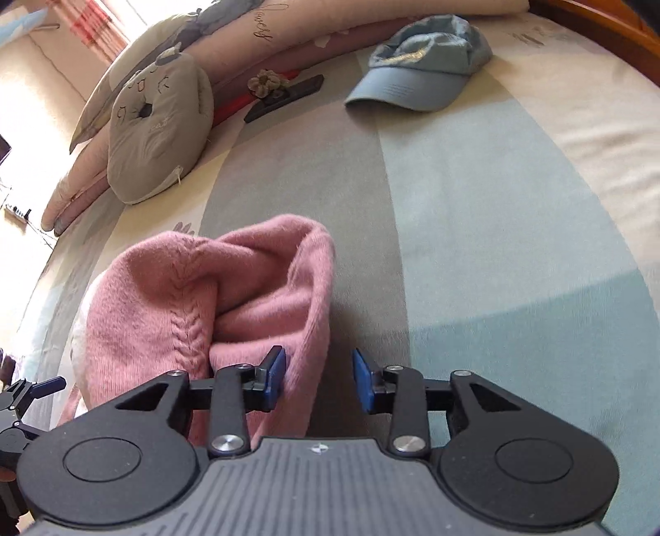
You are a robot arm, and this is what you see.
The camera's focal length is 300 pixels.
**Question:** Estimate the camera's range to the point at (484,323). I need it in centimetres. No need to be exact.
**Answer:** 17 centimetres.

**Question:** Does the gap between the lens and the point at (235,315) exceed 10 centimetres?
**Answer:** Yes.

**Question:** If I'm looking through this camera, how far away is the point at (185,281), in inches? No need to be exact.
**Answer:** 7 inches.

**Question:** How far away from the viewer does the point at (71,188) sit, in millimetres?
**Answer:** 834 millimetres.

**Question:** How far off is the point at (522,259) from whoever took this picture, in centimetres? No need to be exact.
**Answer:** 17 centimetres.

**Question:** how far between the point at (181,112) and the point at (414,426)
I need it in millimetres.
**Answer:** 605 millimetres.

